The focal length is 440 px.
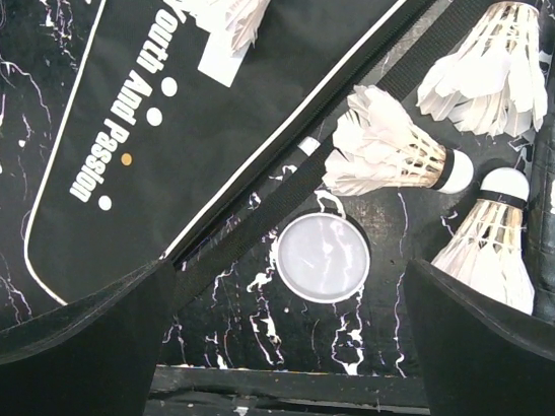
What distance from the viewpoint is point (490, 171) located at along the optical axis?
10.51 inches

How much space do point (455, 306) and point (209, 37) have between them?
0.234m

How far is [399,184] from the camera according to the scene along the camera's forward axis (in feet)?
0.831

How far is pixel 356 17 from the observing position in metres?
0.256

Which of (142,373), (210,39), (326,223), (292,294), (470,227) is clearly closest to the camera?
(142,373)

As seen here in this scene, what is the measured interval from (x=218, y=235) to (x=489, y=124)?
19.8 cm

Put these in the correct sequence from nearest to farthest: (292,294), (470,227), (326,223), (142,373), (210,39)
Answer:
(142,373) → (470,227) → (210,39) → (326,223) → (292,294)

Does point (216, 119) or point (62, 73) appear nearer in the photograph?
point (216, 119)

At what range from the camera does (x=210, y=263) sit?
0.336 metres

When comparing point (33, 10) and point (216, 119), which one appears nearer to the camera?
point (216, 119)

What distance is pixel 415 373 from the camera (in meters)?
0.313

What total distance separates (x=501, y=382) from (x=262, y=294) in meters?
0.259

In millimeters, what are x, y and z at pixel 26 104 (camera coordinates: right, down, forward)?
(-194, -81, 346)

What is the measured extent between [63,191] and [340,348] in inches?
9.45

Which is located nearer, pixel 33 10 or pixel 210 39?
pixel 210 39

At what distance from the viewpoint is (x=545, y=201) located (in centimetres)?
23.9

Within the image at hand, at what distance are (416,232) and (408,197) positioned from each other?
0.025 meters

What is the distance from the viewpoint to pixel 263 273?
12.86 inches

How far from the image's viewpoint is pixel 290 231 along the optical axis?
311 millimetres

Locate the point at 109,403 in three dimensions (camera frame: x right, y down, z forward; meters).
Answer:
(-0.038, 0.044, 0.100)

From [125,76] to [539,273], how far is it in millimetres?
291

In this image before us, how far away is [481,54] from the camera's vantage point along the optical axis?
0.714 ft

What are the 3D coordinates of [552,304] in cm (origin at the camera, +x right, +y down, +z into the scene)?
(16.4, 5.8, 25.2)
